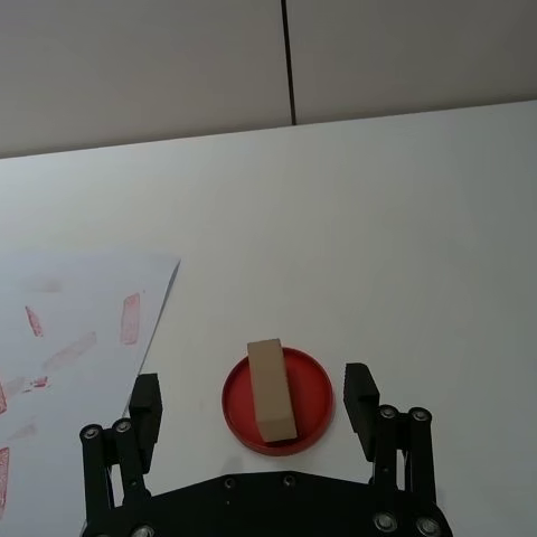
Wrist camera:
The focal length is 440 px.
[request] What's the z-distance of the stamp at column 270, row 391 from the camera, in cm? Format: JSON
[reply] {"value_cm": 23}
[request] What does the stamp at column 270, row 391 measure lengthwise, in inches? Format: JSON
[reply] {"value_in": 2}
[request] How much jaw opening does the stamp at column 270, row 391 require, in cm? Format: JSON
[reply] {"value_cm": 2}
